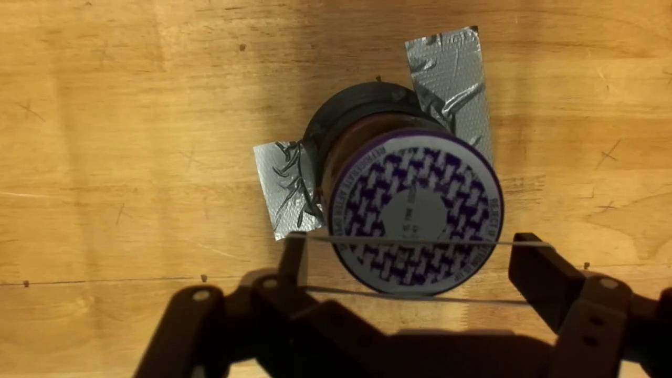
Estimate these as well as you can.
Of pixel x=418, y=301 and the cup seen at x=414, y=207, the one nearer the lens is the cup seen at x=414, y=207.
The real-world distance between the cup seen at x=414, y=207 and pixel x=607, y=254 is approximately 228mm.
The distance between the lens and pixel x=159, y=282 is 290mm.
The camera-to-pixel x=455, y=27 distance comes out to 253mm.
